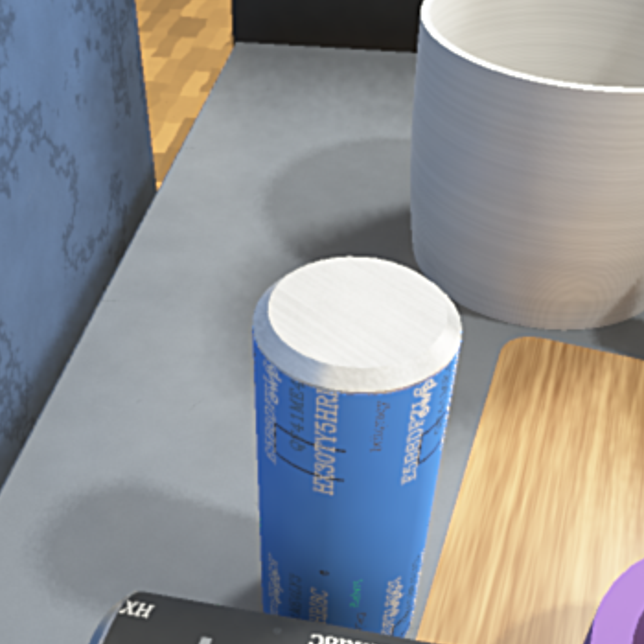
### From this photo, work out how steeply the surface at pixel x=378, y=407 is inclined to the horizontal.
90 deg

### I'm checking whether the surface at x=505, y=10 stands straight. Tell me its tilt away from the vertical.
1 deg

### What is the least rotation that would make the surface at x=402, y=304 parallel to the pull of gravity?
90 deg

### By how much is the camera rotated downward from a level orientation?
39 deg

